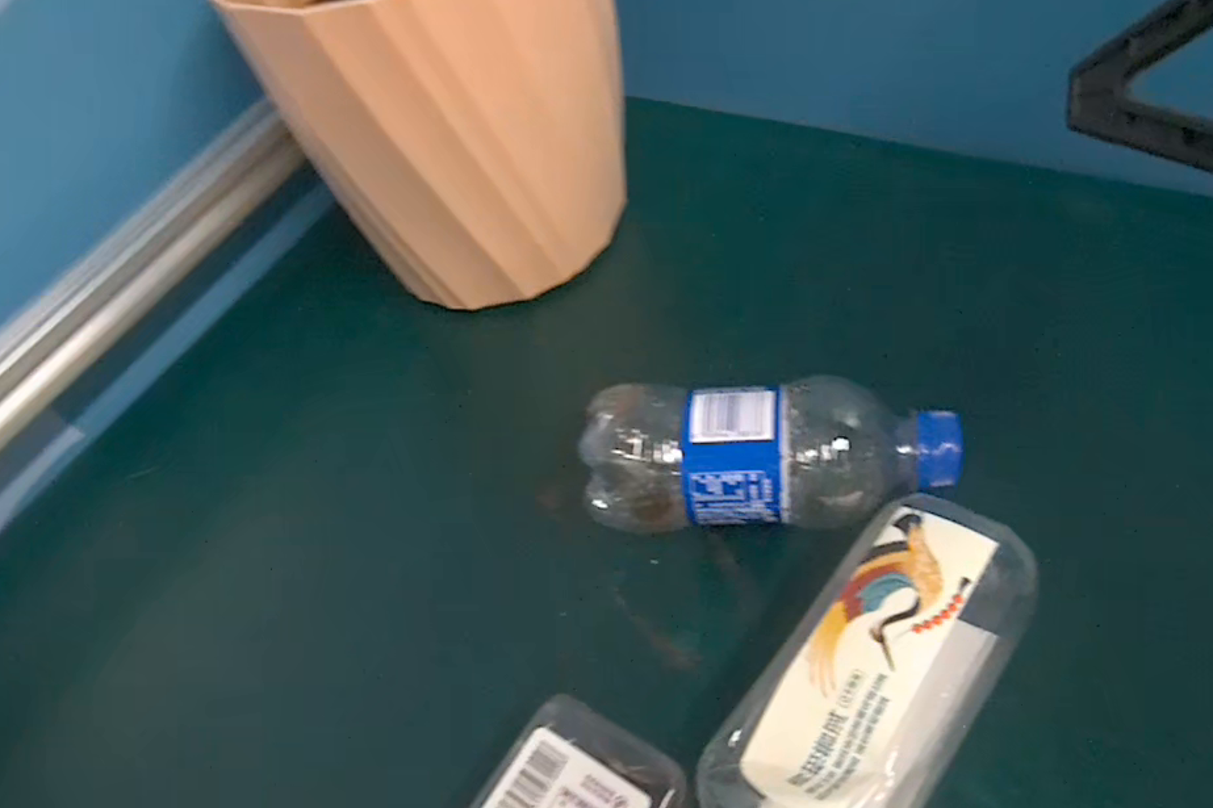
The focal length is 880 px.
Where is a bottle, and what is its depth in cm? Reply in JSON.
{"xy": [802, 451], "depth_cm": 35.0}
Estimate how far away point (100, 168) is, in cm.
48.5
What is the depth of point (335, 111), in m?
0.407
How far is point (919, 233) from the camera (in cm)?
48.2
